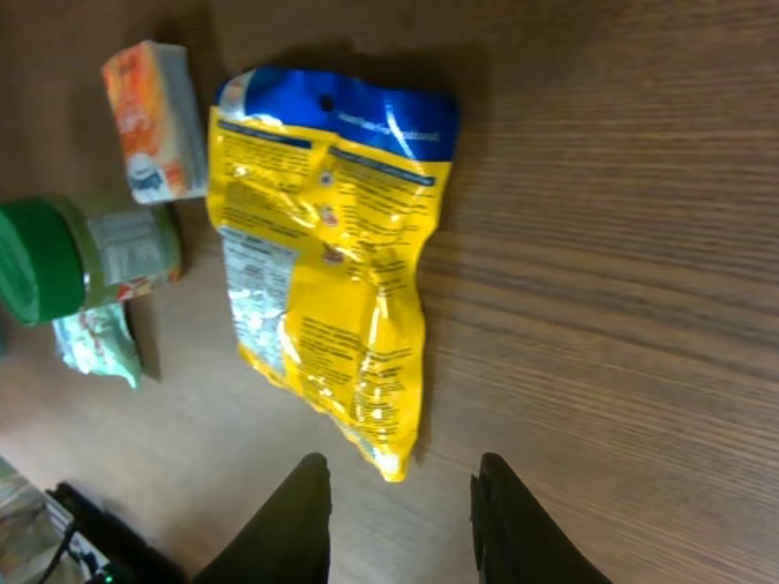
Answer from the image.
Q1. To get to the green lid in this view, which way must the yellow packet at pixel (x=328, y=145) slide, left or right?
A1. left

Q2. Relative to the jar, which way is the yellow packet in the photo: right or left?
A2. right

Q3. with the yellow packet as reference, is the green lid up or down in the image
A3. down

Q4. Measured from the jar, is the yellow packet up or down in the camera frame?
A4. up

